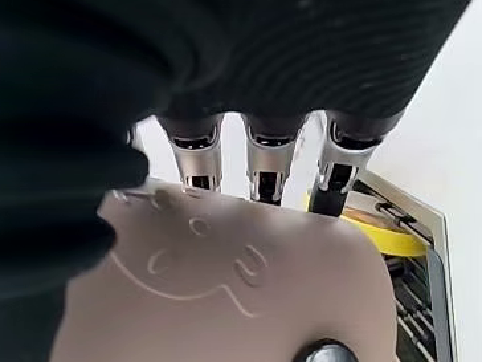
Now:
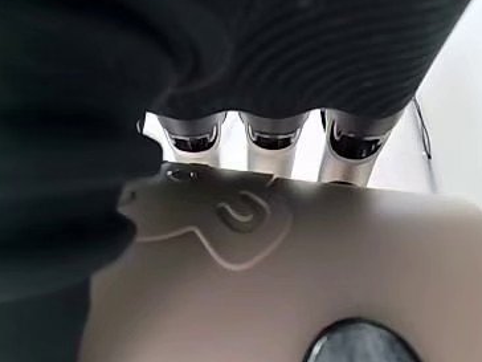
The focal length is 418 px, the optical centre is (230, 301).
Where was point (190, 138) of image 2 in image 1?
on the gripper
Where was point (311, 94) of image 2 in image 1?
on the gripper
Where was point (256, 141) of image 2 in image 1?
on the gripper
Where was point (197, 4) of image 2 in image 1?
on the gripper
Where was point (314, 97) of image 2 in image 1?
on the gripper
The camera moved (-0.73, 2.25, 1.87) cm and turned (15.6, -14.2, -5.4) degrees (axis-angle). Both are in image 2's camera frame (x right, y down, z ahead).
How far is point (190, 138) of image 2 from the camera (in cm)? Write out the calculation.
Match in image 1: it moves with the camera, so can't triangulate
Estimated depth: about 11.9 cm
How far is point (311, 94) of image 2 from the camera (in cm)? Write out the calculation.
Match in image 1: it moves with the camera, so can't triangulate
Estimated depth: about 8.2 cm
